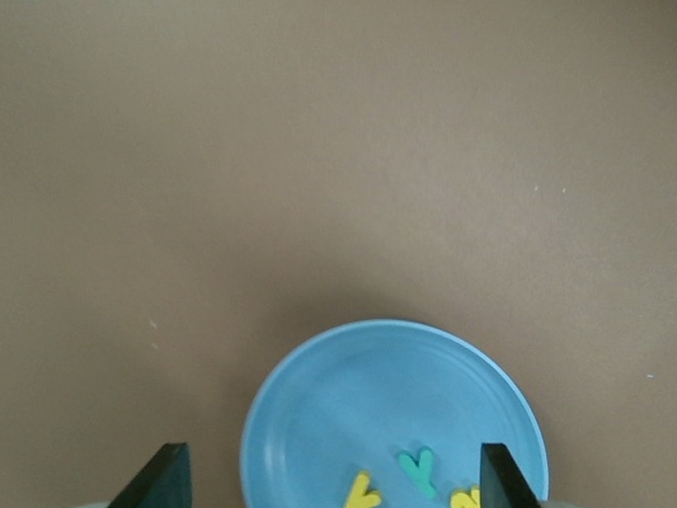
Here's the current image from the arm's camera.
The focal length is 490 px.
**Question:** Depth estimate for the blue plate at pixel <338, 401>, please. (Unit: cm) No need to be exact. Answer in a sentence.
**Answer:** The camera sees the blue plate at pixel <338, 401> at a depth of 33 cm.

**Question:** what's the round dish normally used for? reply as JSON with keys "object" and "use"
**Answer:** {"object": "plate", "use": "holding or serving food"}

**Question:** Estimate the true distance between the blue plate at pixel <338, 401> and point <333, 310>. (Unit: cm) No need to be exact. Answer in a sentence.
**Answer:** The blue plate at pixel <338, 401> and point <333, 310> sit about 6 cm from each other.

**Question:** Please report the distance between the lens and point <333, 310>. (Unit: cm) No need to be exact. Answer in a sentence.
**Answer:** The estimated depth of point <333, 310> from the camera is 34 cm.

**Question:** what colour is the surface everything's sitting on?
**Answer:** The surface is brown.

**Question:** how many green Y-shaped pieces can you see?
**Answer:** just one

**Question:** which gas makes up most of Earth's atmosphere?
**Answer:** Nitrogen makes up most of Earth's atmosphere, at about 78 percent.

